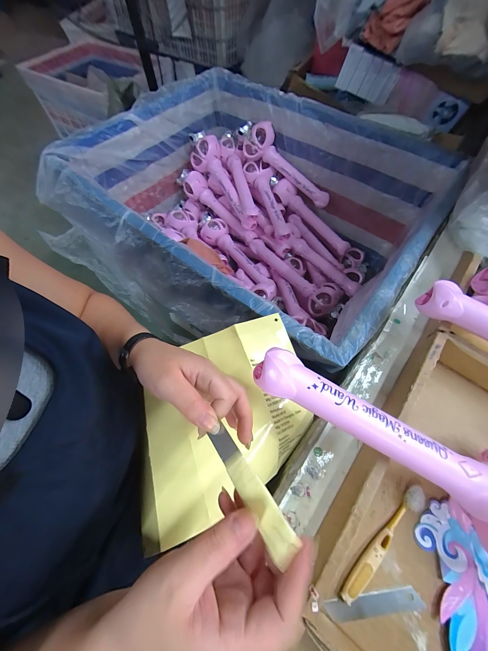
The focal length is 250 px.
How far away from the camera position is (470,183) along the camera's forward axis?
44.8 centimetres

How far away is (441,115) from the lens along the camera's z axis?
2.112 ft

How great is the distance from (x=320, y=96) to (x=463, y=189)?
0.496m

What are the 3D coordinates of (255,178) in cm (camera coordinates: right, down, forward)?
(3.7, -49.1, 80.9)

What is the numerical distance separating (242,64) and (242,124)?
86.8cm

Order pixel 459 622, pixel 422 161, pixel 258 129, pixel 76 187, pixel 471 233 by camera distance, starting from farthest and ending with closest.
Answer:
pixel 258 129 > pixel 422 161 > pixel 76 187 > pixel 471 233 > pixel 459 622

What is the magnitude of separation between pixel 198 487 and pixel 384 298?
369 mm

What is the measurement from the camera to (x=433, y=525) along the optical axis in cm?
28.2

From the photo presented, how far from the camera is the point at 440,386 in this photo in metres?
0.357

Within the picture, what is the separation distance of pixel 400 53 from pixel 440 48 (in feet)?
0.336

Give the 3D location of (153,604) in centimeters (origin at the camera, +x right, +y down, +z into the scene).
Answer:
(-5.4, 16.3, 14.8)

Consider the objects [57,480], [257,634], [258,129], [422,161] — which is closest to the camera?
[257,634]

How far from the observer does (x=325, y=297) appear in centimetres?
72.8

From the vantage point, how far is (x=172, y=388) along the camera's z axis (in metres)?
0.212

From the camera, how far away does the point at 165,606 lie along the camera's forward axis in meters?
0.145

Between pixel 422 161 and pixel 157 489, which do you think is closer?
pixel 157 489

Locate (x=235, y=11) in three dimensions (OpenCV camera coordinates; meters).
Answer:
(-0.039, -1.494, 1.135)

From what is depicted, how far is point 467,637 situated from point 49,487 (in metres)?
0.407

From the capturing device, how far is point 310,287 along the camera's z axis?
2.460 ft

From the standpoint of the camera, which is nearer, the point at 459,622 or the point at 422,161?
the point at 459,622

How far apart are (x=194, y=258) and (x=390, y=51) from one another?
720mm

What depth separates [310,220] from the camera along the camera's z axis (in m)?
0.857

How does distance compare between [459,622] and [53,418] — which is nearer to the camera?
[53,418]
